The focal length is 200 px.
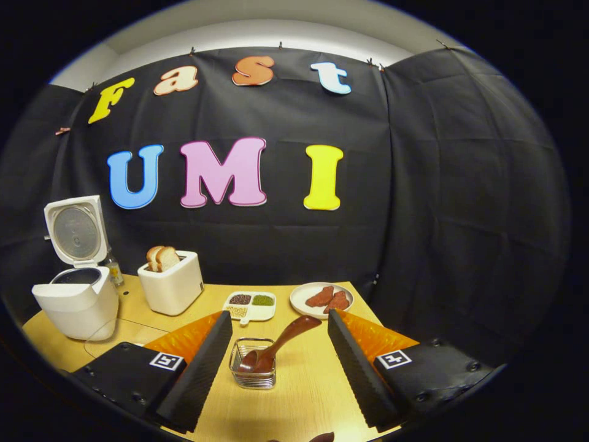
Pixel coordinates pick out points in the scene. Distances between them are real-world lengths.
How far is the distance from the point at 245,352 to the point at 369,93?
1.252m

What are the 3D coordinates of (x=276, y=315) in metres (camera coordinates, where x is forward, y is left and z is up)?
(0.503, 0.048, -0.309)

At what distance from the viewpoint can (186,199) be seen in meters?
0.704

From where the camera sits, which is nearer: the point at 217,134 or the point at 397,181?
the point at 217,134

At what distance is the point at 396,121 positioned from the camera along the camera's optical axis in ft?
2.476

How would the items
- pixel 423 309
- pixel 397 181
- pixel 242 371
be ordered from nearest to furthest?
pixel 242 371
pixel 423 309
pixel 397 181

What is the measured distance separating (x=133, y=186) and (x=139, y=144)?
0.743 feet

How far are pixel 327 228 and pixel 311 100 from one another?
658 millimetres

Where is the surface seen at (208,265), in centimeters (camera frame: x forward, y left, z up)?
(75.3, 36.2, -21.4)

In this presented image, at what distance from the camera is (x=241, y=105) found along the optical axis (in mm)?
683

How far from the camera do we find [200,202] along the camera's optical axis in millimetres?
716

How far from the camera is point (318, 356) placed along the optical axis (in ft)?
1.114

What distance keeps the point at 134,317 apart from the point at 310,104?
114.6 cm

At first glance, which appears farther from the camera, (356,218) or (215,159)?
(356,218)

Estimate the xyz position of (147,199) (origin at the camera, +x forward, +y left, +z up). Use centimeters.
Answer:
(67.0, 63.2, 11.3)

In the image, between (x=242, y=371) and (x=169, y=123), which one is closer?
(x=242, y=371)

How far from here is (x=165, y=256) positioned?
1.539ft

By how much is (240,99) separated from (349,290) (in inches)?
38.12

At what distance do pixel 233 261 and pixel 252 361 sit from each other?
21.81 inches

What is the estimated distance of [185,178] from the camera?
0.692 m

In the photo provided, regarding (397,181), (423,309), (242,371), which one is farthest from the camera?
(397,181)

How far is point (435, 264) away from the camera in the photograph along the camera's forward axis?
0.594m

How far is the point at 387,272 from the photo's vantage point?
83.3 cm
